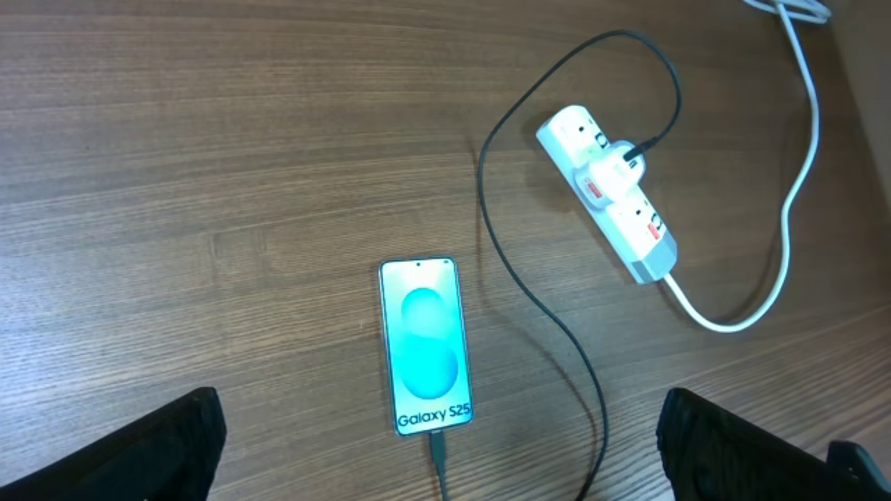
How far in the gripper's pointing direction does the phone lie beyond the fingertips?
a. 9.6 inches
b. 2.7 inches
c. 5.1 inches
a
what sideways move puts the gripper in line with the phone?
left: 0.7 inches
